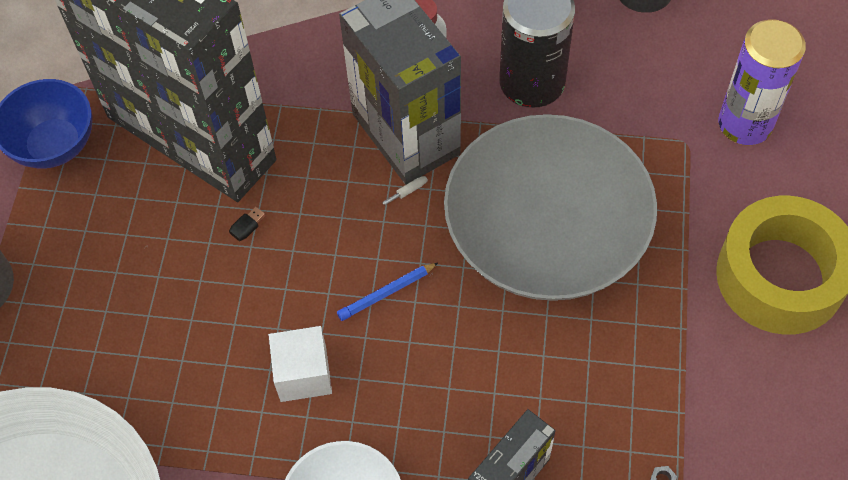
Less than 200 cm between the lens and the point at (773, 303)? Yep
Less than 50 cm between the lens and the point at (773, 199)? Nope
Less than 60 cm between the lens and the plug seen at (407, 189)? Nope
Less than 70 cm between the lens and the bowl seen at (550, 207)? Nope
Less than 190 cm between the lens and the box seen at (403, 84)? Yep
